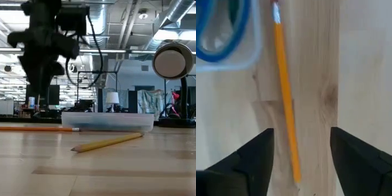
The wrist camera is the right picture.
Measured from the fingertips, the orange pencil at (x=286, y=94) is 0.07 m away.
